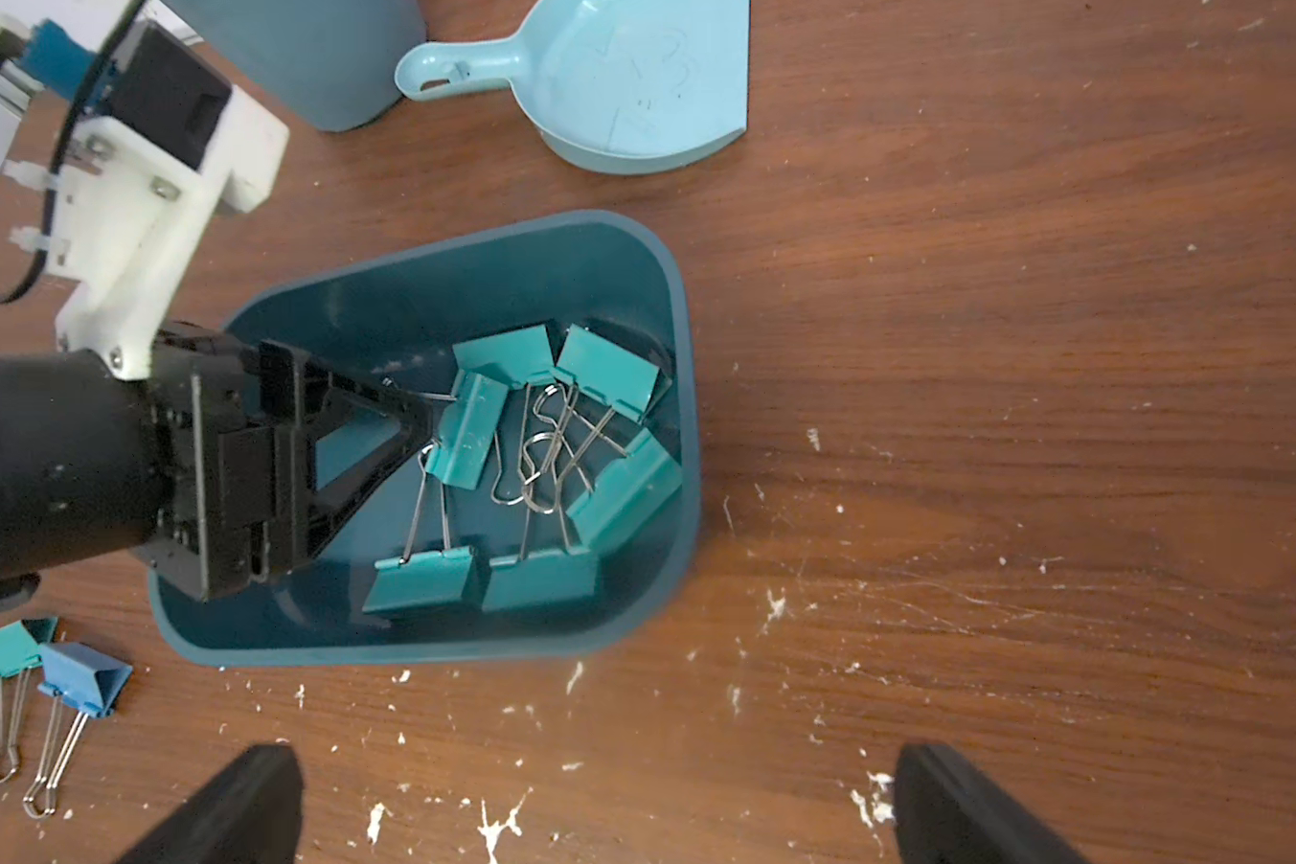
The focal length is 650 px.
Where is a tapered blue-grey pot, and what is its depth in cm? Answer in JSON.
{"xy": [308, 8], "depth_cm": 36.2}
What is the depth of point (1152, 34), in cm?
28.9
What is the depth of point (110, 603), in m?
0.385
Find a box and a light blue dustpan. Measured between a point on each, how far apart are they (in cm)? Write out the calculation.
Box: pixel (684, 394), depth ≈ 23.0 cm
Light blue dustpan: pixel (625, 66), depth ≈ 38.0 cm
Offset in the image plane ≈ 18.4 cm
Depth offset = 38.0 - 23.0 = 15.0 cm
Distance = sqrt(offset in the image plane^2 + depth offset^2) = sqrt(18.4^2 + 15.0^2) = 23.7 cm
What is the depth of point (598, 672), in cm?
27.4
